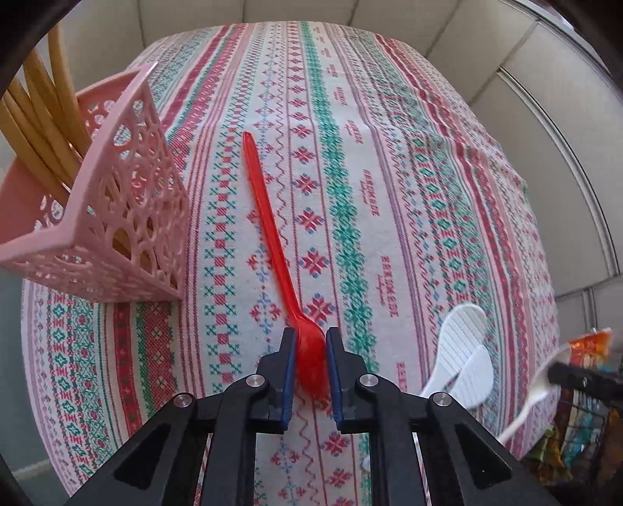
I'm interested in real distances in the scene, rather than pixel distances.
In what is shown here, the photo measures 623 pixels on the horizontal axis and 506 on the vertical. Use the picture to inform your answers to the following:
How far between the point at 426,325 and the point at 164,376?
0.175m

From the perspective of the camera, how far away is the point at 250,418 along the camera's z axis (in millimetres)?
63

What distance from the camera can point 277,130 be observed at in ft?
0.564

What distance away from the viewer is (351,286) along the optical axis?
15.0cm

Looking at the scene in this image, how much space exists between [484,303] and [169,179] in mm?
246

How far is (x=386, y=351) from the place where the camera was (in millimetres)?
143

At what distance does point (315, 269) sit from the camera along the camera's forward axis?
0.148 meters

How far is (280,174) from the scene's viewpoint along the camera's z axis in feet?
0.529

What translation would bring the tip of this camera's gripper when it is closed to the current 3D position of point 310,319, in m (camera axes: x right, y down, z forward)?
(-0.001, -0.008, 0.008)

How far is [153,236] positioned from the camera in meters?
0.087

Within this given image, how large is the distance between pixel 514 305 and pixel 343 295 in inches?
7.54

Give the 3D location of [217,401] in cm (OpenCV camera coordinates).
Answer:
(-3.3, 4.5, 7.1)

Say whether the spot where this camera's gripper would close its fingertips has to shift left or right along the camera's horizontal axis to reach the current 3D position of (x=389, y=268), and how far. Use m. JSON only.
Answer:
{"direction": "right", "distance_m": 0.053}

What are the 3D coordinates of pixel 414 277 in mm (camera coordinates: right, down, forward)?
(72, 3, 161)

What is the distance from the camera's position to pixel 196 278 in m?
0.131

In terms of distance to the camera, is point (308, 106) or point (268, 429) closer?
point (268, 429)

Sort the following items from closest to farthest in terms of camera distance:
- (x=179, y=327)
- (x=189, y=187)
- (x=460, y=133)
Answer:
(x=179, y=327), (x=189, y=187), (x=460, y=133)

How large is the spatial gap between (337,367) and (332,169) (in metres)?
0.143

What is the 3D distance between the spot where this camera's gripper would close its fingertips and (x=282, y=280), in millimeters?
37

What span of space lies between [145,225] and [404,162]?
203 millimetres

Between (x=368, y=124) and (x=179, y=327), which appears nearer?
(x=179, y=327)

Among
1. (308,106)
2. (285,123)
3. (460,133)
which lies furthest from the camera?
(460,133)

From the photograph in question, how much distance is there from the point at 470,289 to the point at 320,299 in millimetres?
131

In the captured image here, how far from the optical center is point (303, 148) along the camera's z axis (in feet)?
0.565

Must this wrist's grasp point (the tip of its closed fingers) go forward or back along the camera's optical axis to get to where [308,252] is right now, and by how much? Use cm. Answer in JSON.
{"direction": "forward", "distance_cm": 1.9}

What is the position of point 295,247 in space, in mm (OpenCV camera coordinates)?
(-11, -16, 149)

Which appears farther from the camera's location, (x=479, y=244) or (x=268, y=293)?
(x=479, y=244)
